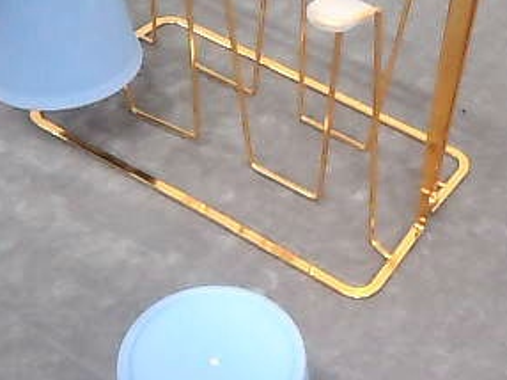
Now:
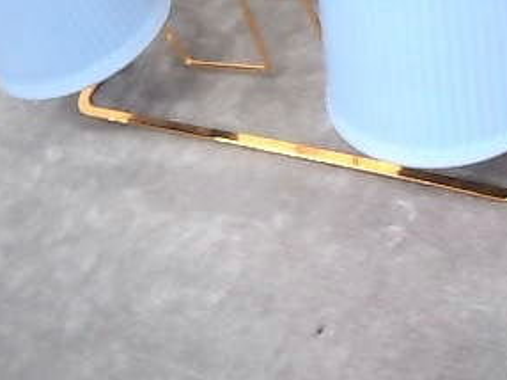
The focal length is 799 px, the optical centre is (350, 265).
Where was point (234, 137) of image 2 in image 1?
[154, 182]
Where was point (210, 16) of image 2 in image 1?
[159, 78]
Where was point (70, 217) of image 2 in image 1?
[0, 203]
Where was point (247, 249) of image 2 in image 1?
[141, 273]
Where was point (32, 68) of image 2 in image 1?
[14, 83]
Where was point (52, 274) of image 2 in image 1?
out of view
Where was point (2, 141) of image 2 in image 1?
out of view
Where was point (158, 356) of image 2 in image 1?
[48, 335]
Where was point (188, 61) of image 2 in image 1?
[134, 109]
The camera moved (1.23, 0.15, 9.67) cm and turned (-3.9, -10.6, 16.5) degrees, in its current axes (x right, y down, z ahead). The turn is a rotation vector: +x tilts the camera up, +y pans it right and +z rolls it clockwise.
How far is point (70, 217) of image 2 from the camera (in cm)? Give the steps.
Same point in image 1: (0, 203)
Lens distortion: small
With the camera's turn undone = (0, 203) rotated by (3.9, 10.6, -16.5) degrees = (152, 230)
Shift in x = 152 − 70 = 82 px
Pixels from centre = 152 − 350 = -198 px
Depth = (focal length × move right − pixels from centre × move ahead) ÷ shift = (799 × 1.23 − (-198) × 9.67) ÷ 82 = (982.77 − (-1914.66)) ÷ 82 = 2897.43 ÷ 82 = 35.3 cm
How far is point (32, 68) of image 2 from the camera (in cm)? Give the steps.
Same point in image 1: (14, 83)
Lens distortion: small
With the camera's turn undone = (14, 83) rotated by (3.9, 10.6, -16.5) degrees = (130, 117)
Shift in x = 130 − 32 = 98 px
Pixels from centre = 130 − 350 = -220 px
Depth = (focal length × move right − pixels from centre × move ahead) ÷ shift = (799 × 1.23 − (-220) × 9.67) ÷ 98 = (982.77 − (-2127.4)) ÷ 98 = 3110.17 ÷ 98 = 31.7 cm
